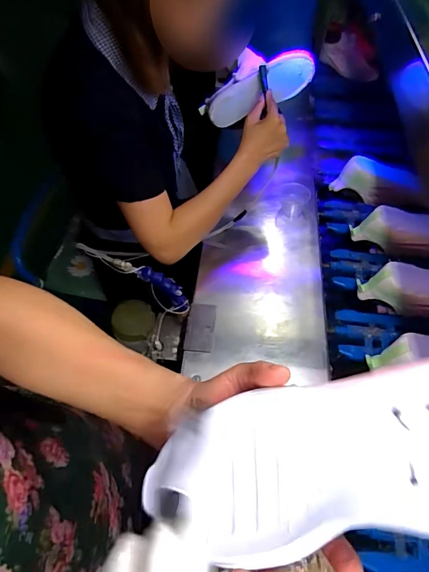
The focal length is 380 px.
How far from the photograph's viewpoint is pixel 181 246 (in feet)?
2.065

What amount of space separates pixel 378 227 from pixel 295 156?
34.9 centimetres

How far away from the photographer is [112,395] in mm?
319

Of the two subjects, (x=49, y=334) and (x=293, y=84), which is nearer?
(x=49, y=334)

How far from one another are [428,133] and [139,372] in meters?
0.754

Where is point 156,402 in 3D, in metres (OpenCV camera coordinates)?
(-0.044, 0.087, 0.318)

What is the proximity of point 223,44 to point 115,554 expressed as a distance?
27.30 inches

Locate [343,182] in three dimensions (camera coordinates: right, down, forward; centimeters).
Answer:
(29.0, -23.6, 80.5)

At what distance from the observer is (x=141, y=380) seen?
0.324 m

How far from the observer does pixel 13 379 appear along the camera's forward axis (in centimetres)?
34.4

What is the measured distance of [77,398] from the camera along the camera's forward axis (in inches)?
13.05

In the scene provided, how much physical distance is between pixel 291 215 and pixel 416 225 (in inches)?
9.35

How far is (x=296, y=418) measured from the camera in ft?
0.818

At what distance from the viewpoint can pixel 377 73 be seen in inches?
43.06

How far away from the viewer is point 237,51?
2.036 feet

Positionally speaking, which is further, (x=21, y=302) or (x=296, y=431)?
(x=21, y=302)

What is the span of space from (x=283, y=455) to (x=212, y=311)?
1.321ft

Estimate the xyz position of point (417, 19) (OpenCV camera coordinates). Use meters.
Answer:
(0.582, -0.766, 0.957)

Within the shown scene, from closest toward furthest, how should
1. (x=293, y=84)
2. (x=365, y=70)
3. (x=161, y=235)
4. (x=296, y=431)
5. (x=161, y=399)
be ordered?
1. (x=296, y=431)
2. (x=161, y=399)
3. (x=161, y=235)
4. (x=293, y=84)
5. (x=365, y=70)

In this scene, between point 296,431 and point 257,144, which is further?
point 257,144

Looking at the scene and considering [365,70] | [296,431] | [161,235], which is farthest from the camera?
[365,70]

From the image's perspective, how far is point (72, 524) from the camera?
43.0cm

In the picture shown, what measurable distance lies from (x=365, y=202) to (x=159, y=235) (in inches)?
19.75
